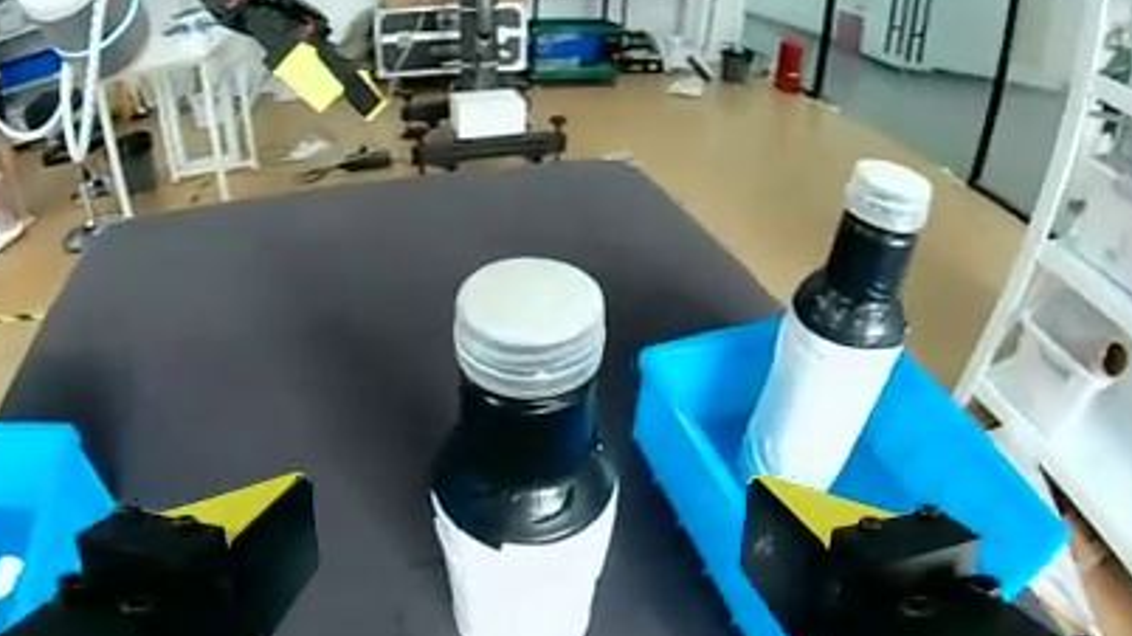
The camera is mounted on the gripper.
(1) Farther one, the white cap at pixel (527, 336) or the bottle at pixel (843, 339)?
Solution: the bottle
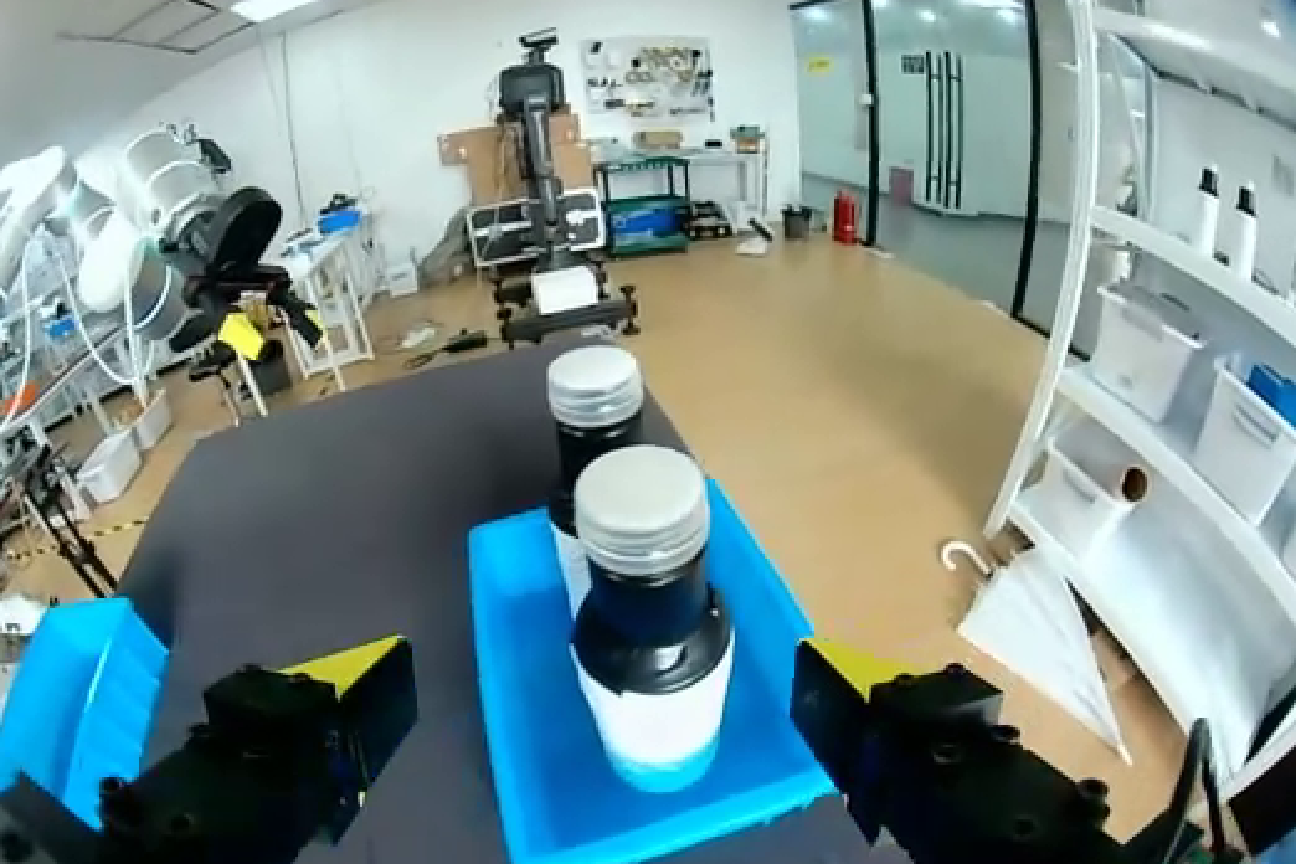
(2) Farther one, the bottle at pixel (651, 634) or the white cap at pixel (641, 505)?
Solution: the bottle
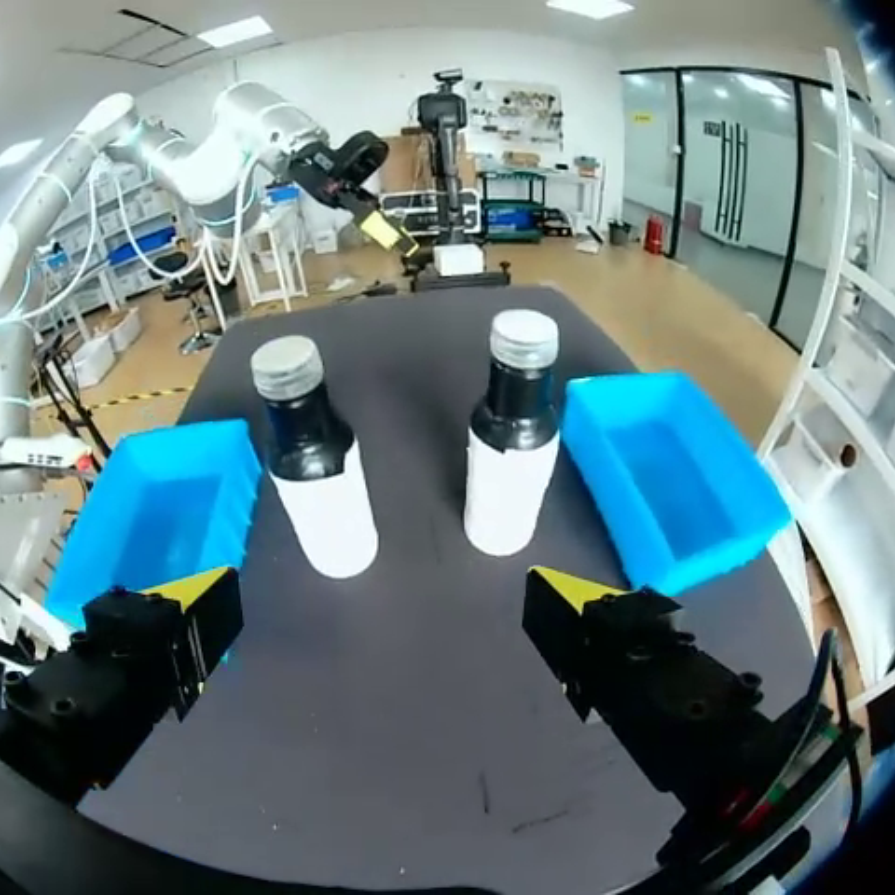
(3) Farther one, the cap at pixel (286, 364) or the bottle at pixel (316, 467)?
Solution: the bottle
